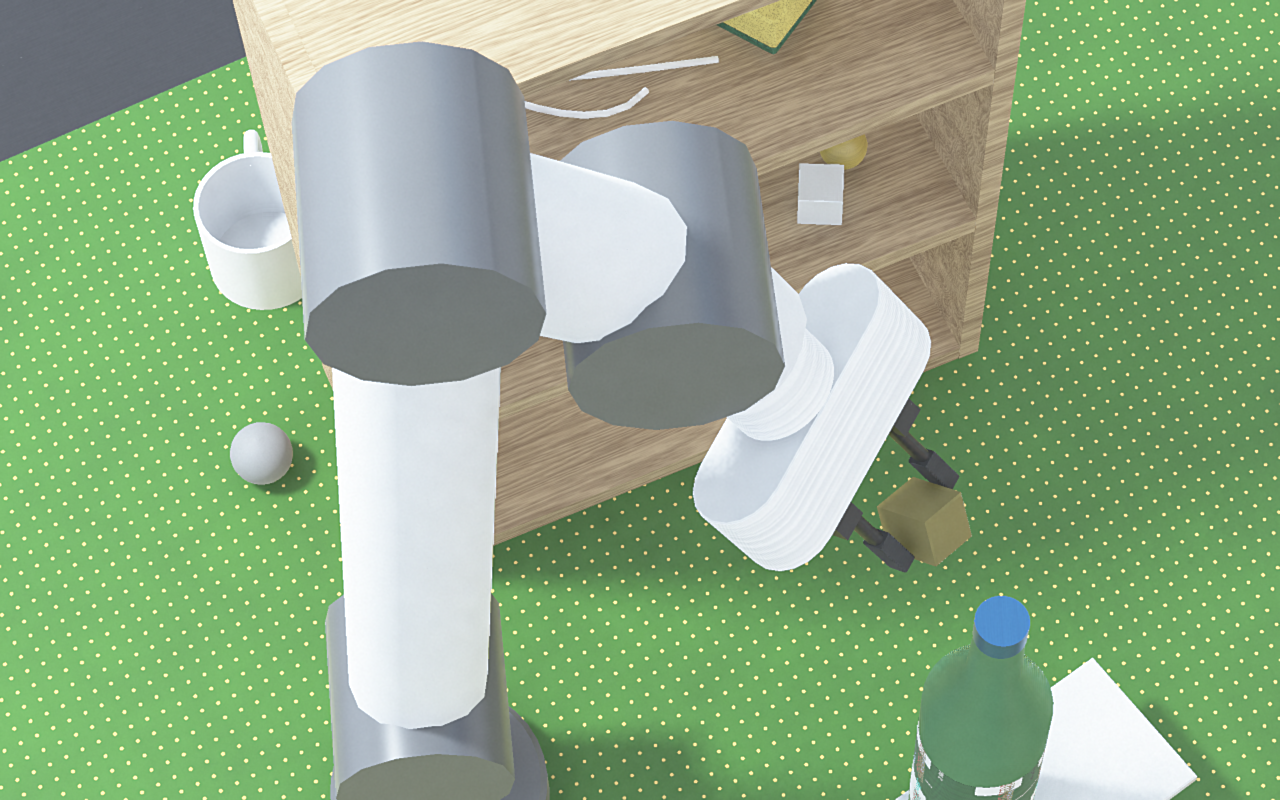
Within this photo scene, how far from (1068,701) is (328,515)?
522 millimetres

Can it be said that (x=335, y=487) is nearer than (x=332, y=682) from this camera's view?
No

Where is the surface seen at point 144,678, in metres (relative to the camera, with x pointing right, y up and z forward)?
(-0.332, -0.186, 2.082)

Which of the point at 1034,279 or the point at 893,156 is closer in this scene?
the point at 893,156

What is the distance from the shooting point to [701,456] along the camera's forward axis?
2.140 metres

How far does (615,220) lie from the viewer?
145.9 centimetres

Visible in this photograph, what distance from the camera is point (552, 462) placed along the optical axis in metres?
2.134

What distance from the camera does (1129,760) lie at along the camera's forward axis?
197.0cm

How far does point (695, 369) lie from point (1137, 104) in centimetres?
84.9

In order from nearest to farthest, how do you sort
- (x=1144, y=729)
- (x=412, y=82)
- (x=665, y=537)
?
(x=412, y=82) → (x=1144, y=729) → (x=665, y=537)

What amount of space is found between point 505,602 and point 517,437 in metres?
0.119

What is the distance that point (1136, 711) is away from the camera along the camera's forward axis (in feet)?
6.516

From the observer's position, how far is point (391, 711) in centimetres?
180.3

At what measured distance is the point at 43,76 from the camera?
11.123 ft

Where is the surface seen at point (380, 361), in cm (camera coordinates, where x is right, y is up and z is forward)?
(-11.7, 1.7, 139.8)

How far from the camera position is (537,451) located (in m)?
2.138

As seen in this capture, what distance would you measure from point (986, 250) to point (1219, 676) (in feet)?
1.055

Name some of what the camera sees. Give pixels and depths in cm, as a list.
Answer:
- mug (248, 230): 224.2 cm
- ball (261, 453): 211.5 cm
